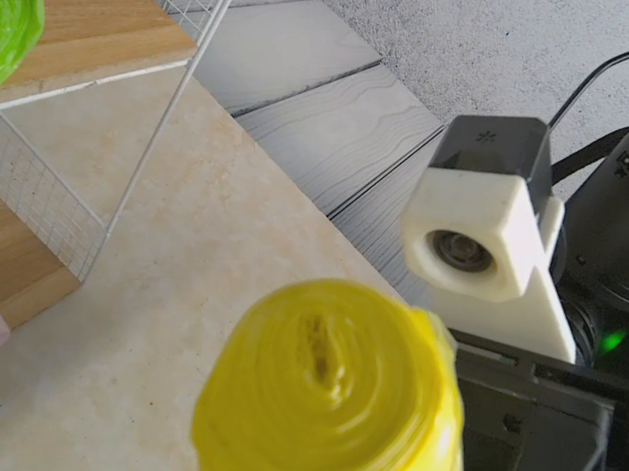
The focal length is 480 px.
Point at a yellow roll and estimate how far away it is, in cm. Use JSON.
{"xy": [345, 407], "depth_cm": 7.2}
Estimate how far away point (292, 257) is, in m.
0.64
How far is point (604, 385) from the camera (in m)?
0.15
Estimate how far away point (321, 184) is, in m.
0.77
